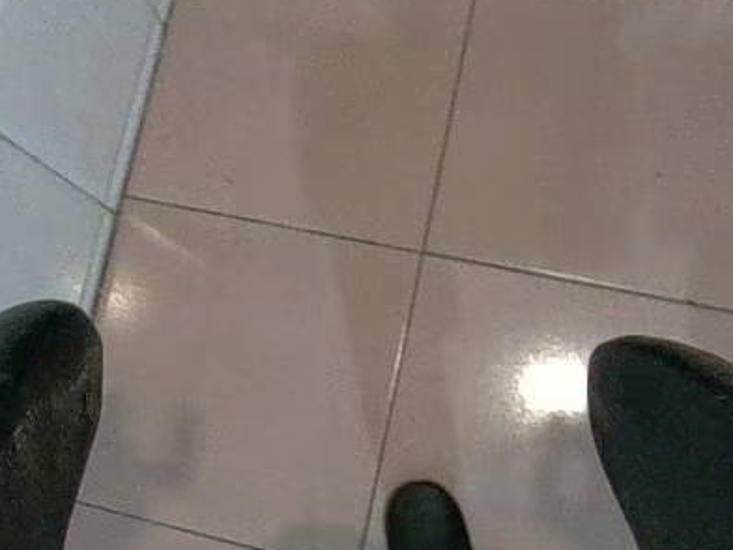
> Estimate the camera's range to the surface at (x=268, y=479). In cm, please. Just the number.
65.4
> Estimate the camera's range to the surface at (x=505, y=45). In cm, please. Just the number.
71.9
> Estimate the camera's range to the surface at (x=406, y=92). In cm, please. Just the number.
71.5
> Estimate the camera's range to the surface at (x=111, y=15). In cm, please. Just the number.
61.1
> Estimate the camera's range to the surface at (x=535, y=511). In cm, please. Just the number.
64.3
